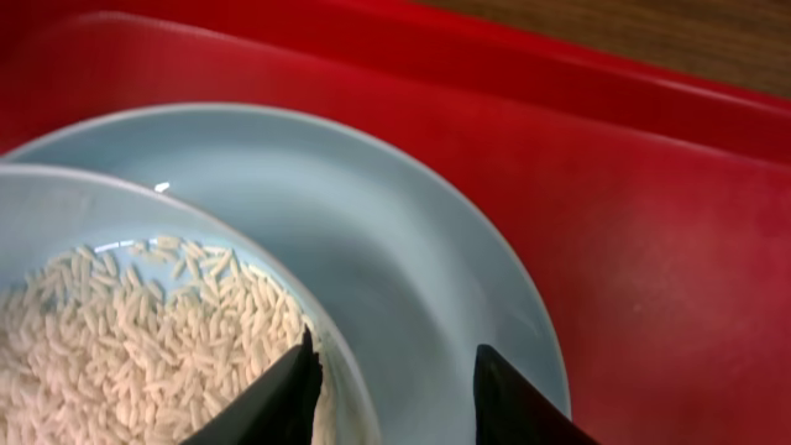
the rice-filled bowl near (51,235) side relative to gripper (left/right): left
the plate near (370,223) left-right offset from the gripper axis (centimeters; use signs: + is right): -0.7
the rice-filled bowl near (51,235) vertical misalignment, end effector frame (centimeters; positive means down): -2.4
gripper line to the plate near (370,223), vertical (wrist cam) (centimeters; use signs: + is down): -2.0
jaw tips to the rice-filled bowl near (51,235) forward along the tool axis (centimeters): 2.0
